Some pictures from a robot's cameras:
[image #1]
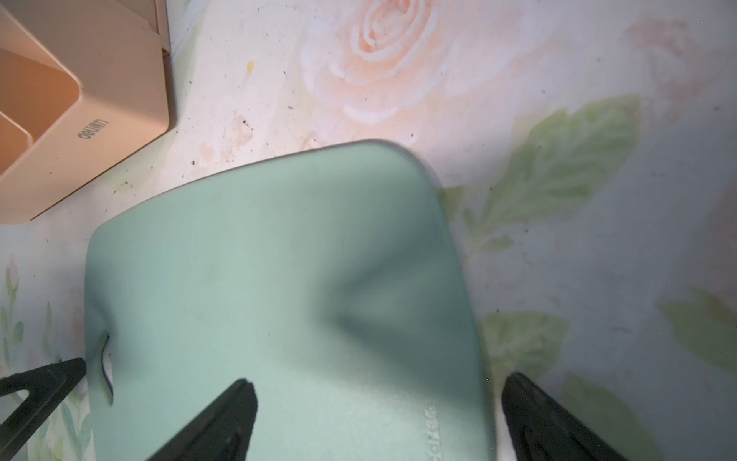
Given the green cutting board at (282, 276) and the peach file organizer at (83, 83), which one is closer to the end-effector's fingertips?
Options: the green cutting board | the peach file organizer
the green cutting board
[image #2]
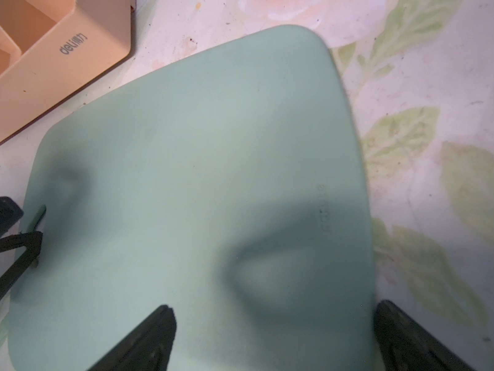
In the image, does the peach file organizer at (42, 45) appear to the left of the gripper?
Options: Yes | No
Yes
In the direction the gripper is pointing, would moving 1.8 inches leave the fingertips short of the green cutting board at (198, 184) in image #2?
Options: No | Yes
Yes
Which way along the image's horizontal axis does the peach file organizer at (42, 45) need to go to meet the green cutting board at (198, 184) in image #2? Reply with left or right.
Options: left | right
right
